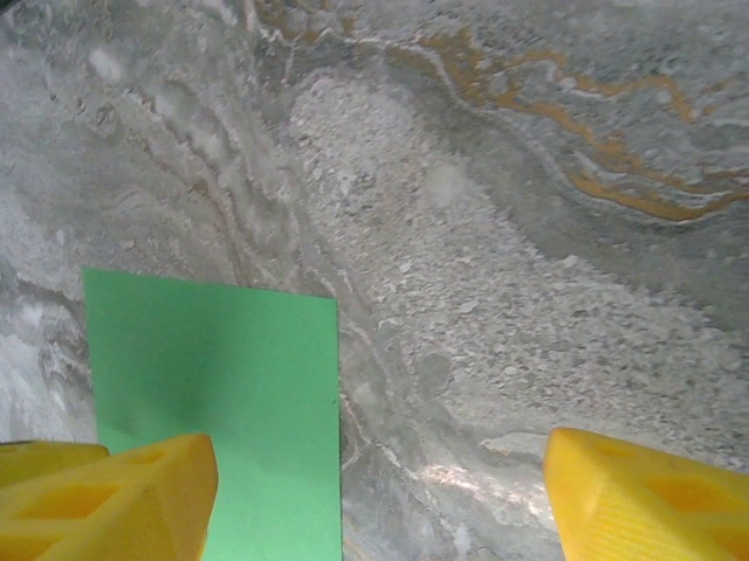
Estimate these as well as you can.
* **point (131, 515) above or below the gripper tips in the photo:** below
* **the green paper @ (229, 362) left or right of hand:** left
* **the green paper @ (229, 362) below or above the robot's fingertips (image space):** above
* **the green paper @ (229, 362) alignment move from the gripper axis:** left 2.5 inches, down 1.7 inches
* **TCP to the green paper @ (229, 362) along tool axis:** 3.6 inches
